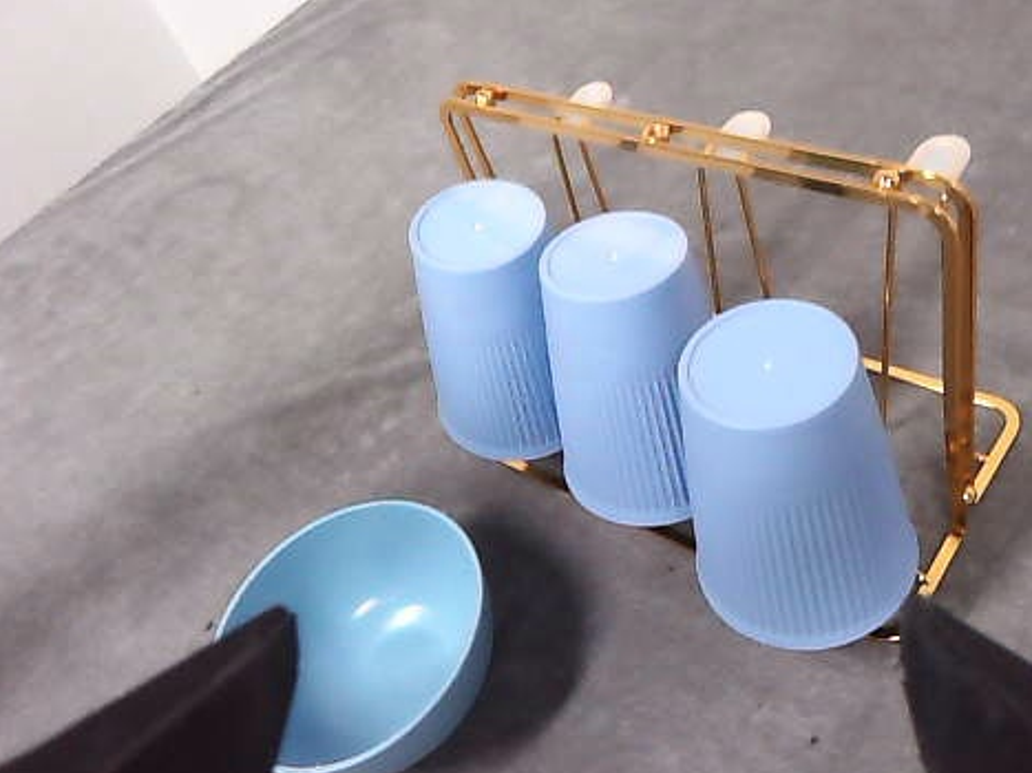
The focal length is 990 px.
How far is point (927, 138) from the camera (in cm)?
57.6
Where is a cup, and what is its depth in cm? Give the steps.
Location: (805, 533)
Edge pixels: (779, 298), (817, 647)
Size in the image = √((817 - 779)² + (647 - 298)²) = 351 px
Actual size ≈ 11.8 cm
Depth = focal length × actual size / size in the image = 990 × 11.8 / 351 = 33.3 cm
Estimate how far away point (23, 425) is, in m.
0.653
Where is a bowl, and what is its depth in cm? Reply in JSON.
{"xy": [383, 586], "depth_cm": 45.4}
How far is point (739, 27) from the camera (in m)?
0.711
